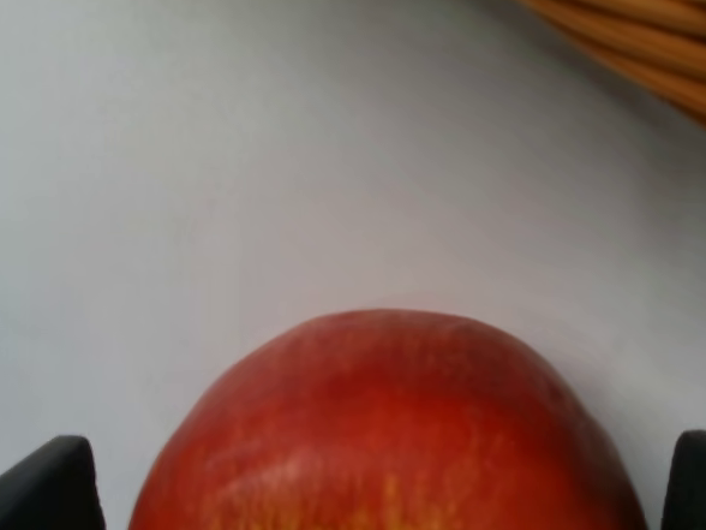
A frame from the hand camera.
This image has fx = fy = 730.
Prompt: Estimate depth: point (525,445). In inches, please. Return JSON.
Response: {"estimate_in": 3.7}

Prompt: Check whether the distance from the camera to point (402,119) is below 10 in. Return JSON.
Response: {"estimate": true}

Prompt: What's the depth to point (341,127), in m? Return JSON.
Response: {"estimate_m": 0.140}

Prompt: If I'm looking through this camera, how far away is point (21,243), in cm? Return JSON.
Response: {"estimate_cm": 15.1}

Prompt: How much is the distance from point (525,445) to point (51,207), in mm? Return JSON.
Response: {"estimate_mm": 105}

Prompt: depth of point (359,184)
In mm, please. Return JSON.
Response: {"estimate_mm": 143}

